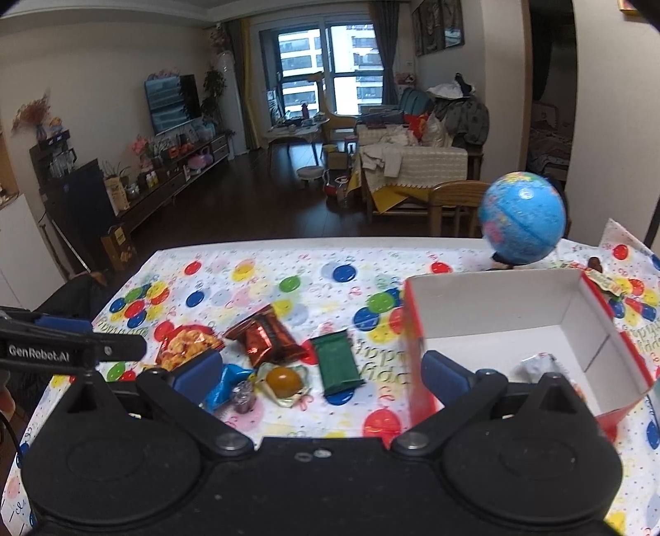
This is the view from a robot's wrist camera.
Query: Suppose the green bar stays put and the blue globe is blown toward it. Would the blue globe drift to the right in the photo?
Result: no
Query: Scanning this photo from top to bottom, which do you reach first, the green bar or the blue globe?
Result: the blue globe
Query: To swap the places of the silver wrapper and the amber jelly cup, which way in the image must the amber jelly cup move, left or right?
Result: right
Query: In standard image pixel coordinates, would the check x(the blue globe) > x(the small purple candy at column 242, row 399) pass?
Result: yes
